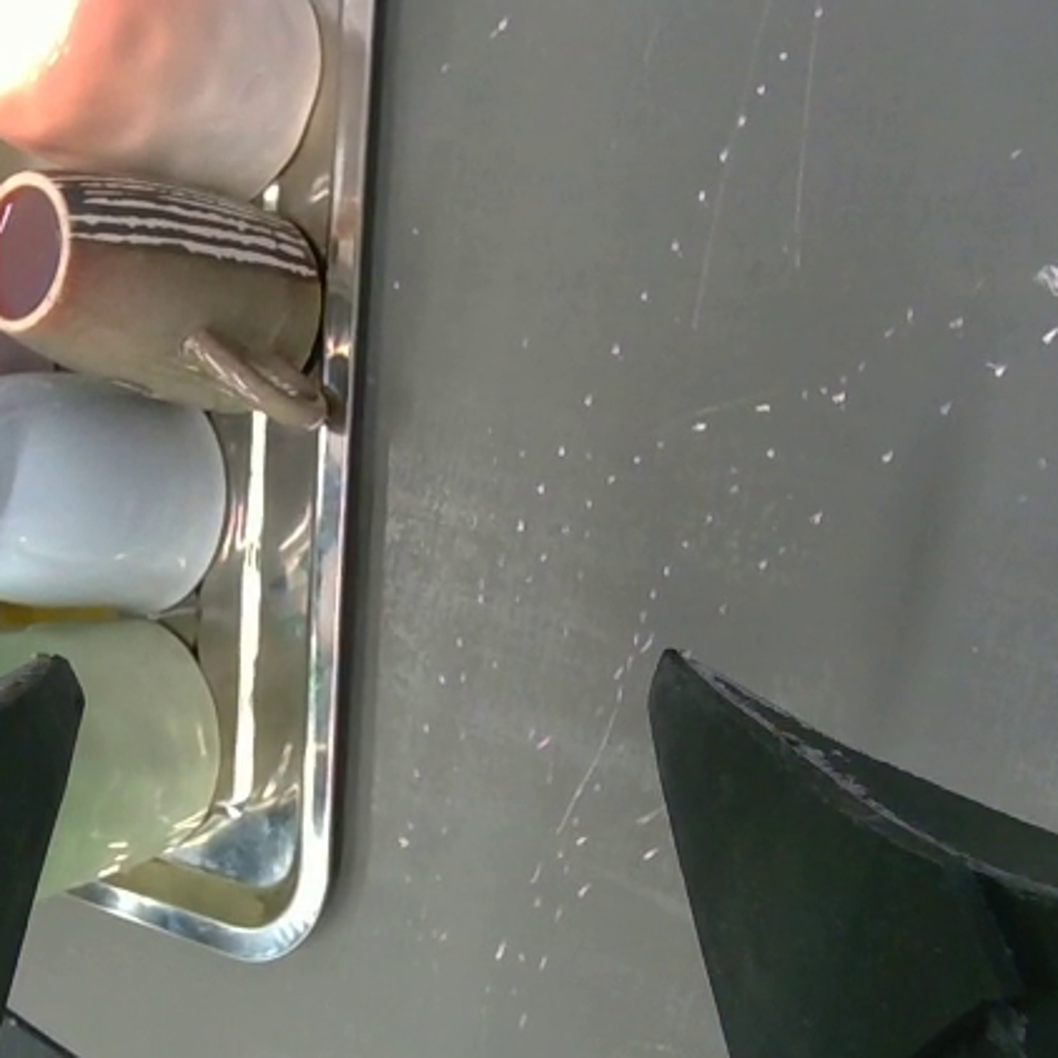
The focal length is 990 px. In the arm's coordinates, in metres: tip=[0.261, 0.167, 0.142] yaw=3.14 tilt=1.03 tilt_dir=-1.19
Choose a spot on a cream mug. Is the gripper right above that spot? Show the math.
Cream mug: at (114, 53)
Where the gripper would land: (630, 642)
Error right in the image ≈ -0.107 m
Error up in the image ≈ 0.152 m
Image right, in the arm's axes = (cos(yaw), sin(yaw)) = (cos(3.14), sin(3.14)) = (-1.000, 0.002)
Image up, in the arm's axes = (-sin(yaw), cos(yaw)) = (-0.002, -1.000)
Move = error right × image right + error up × image up = -0.107 × (-1.000, 0.002) + 0.152 × (-0.002, -1.000) = (0.107, -0.152) m
Target = tip + move = (0.261, 0.167) + (0.107, -0.152) = (0.368, 0.015) m
Length of the move = √(0.107² + (-0.152)²) = 0.186 m
Lined up (within 0.02 m)? 0.186 ≥ 0.02, so no
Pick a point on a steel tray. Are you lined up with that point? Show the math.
Steel tray: at (241, 888)
Where the gripper would land: (630, 642)
Error right in the image ≈ -0.134 m
Error up in the image ≈ -0.086 m
Image right, in the arm's axes = (cos(yaw), sin(yaw)) = (cos(3.14), sin(3.14)) = (-1.000, 0.002)
Image up, in the arm's axes = (-sin(yaw), cos(yaw)) = (-0.002, -1.000)
Move = error right × image right + error up × image up = -0.134 × (-1.000, 0.002) + (-0.086) × (-0.002, -1.000) = (0.134, 0.086) m
Target = tip + move = (0.261, 0.167) + (0.134, 0.086) = (0.395, 0.253) m
Length of the move = √(0.134² + 0.086²) = 0.159 m
Lined up (within 0.02 m)? 0.159 ≥ 0.02, so no
